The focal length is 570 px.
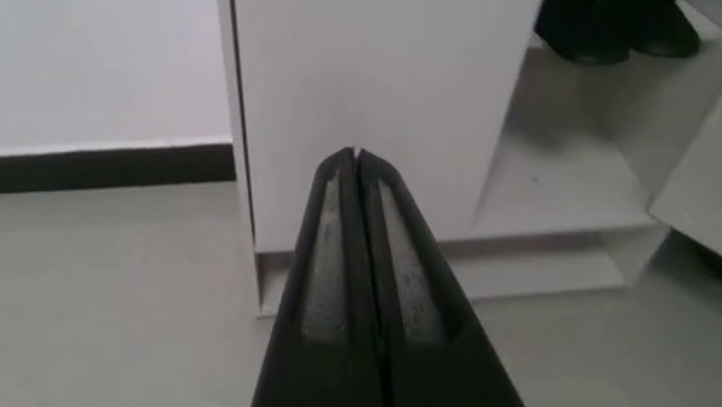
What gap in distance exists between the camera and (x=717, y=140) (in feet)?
1.76

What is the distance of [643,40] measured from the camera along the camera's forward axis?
49.1 centimetres

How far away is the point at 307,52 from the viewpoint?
392 millimetres

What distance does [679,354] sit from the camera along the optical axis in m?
0.66

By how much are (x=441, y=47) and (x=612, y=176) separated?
1.130 ft

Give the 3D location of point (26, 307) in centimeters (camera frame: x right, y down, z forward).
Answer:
(-38.7, 12.1, 61.9)

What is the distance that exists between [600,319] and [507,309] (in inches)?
4.24

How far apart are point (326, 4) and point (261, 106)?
0.297 ft

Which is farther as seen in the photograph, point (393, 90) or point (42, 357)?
point (42, 357)

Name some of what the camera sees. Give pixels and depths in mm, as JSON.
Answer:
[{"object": "floor", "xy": [19, 342], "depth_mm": 591}]

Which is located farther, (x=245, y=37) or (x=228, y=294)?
(x=228, y=294)

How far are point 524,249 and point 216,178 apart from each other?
1.349 feet

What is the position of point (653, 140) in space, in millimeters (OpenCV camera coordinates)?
(310, -68, 628)

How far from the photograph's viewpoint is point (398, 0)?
38.0 centimetres

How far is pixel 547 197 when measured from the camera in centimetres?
63.5

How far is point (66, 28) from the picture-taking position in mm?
592

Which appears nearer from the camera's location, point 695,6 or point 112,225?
point 695,6

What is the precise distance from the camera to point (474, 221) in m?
0.57
